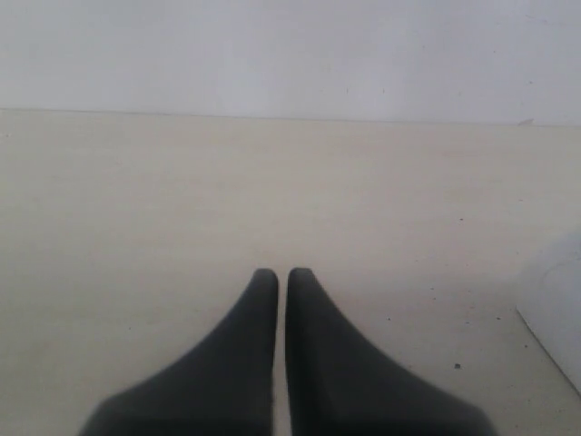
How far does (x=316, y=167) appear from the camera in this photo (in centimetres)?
57.4

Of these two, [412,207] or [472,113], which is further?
[472,113]

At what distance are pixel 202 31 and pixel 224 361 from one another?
60.7cm

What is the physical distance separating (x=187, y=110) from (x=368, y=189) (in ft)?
1.034

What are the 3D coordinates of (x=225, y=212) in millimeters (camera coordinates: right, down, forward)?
(-68, 15, 482)

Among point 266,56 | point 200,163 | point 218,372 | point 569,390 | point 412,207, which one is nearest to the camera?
point 218,372

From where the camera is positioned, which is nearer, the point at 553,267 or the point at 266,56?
the point at 553,267

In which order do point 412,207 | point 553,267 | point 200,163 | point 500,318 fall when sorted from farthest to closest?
point 200,163
point 412,207
point 553,267
point 500,318

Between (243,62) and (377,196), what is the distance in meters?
0.280

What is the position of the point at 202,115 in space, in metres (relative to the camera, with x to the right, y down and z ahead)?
(-0.134, -0.128, 0.696)

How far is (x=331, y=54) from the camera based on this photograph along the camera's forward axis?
0.638 m

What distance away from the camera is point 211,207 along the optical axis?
19.17 inches

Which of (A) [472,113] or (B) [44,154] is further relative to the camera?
(A) [472,113]

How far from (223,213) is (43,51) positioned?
1.228 ft

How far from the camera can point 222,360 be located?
0.071m

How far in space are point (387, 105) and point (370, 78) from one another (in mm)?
54

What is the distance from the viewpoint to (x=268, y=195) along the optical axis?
513 mm

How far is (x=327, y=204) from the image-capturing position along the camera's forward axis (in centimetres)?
50.2

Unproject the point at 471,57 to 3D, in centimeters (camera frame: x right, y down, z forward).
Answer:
(26.5, -20.3, 65.2)

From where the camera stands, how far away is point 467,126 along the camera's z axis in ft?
2.324

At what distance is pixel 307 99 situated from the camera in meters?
0.678

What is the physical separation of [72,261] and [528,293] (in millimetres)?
401

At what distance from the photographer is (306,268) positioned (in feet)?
1.338
